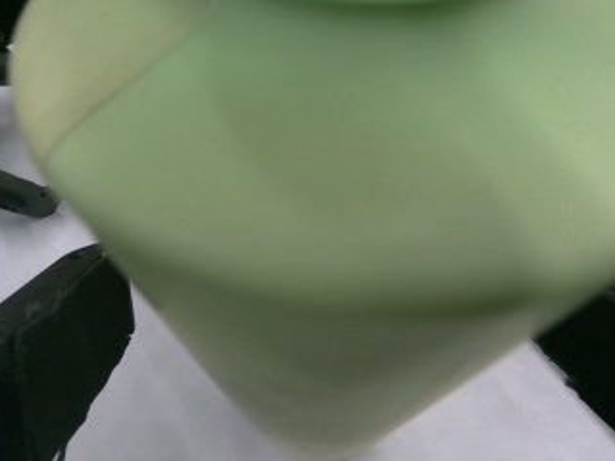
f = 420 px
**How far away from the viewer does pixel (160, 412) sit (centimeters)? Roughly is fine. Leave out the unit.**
19

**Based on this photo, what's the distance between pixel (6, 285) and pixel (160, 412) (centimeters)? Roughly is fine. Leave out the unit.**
12

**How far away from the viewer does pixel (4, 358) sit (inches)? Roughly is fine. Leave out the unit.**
2

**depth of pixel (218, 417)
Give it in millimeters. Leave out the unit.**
190

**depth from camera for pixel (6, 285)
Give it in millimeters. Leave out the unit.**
225

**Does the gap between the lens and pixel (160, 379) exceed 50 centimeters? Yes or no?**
no

